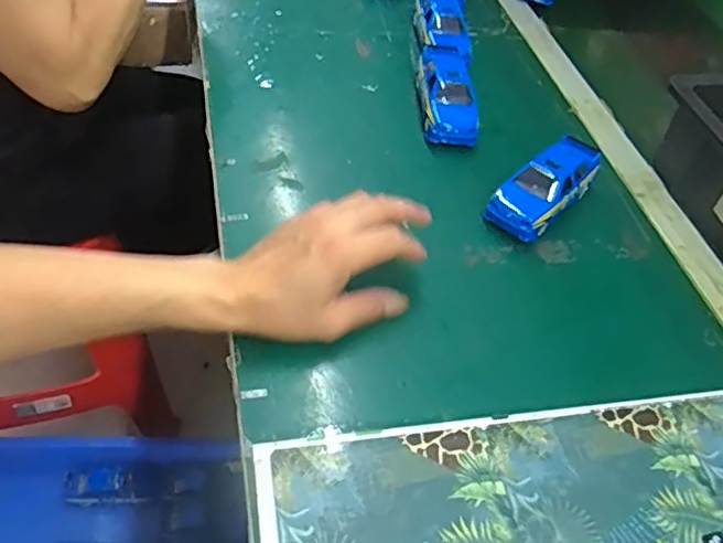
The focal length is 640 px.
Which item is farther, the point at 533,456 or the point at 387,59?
the point at 387,59

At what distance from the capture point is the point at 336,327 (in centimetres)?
44.7

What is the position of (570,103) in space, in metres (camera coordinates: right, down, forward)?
(0.241, -0.194, 0.734)

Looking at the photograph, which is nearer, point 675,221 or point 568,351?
point 568,351

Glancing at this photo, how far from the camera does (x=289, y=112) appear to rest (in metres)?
0.64

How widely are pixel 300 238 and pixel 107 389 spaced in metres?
0.71

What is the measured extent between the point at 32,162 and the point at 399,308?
1.654 ft

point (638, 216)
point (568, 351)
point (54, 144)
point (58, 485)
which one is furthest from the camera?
point (58, 485)

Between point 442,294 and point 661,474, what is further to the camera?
point 442,294

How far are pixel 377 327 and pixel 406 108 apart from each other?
0.29 metres

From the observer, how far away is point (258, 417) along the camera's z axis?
419mm

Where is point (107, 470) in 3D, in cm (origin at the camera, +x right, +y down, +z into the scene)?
(-37.9, 29.7, 95.1)

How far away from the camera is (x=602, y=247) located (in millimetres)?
572

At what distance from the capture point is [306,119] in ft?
2.09

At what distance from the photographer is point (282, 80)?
678 millimetres

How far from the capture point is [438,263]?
52.5cm

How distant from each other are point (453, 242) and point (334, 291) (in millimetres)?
151

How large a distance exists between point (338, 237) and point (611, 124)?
0.42 meters

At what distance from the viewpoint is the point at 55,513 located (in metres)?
0.91

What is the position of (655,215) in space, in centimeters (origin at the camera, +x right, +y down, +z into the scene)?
(28.4, -5.4, 61.7)

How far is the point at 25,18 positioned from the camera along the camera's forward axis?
56.1 centimetres

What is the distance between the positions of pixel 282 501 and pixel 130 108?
641 millimetres

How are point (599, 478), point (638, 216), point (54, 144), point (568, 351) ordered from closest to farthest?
point (599, 478) < point (568, 351) < point (638, 216) < point (54, 144)
